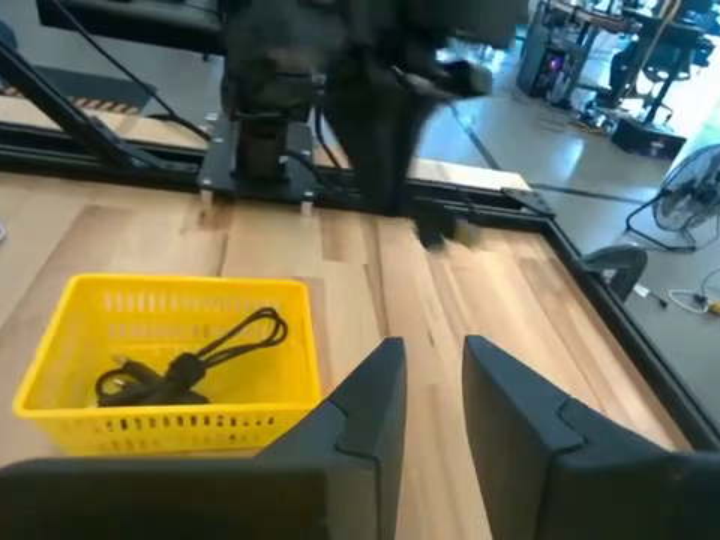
Is the target, the yellow basket at pixel (144,317), left or right of where the fingers are? Answer: My answer: left.
How much distance separates the camera from the yellow basket at pixel (144,317) (cm)? Answer: That's 34.0 cm.
